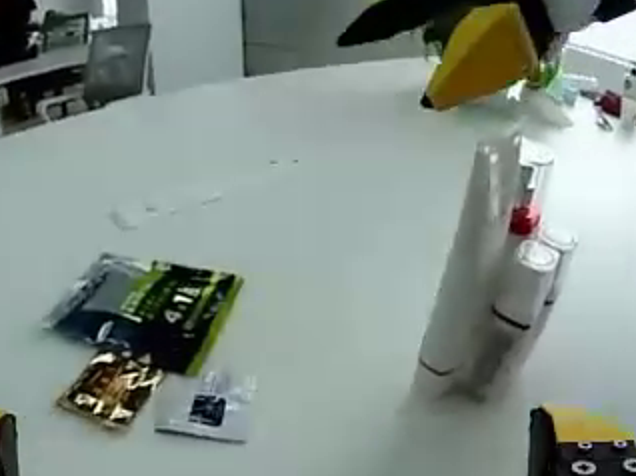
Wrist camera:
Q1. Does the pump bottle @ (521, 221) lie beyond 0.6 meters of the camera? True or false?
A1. false

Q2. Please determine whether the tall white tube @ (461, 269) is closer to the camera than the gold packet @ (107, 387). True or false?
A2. true

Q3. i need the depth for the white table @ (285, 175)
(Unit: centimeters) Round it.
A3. That's 58 centimeters.

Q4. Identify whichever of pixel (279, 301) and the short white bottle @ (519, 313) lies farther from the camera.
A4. I think pixel (279, 301).

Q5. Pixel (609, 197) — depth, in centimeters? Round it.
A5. Around 57 centimeters.

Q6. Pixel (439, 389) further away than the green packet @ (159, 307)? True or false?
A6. false

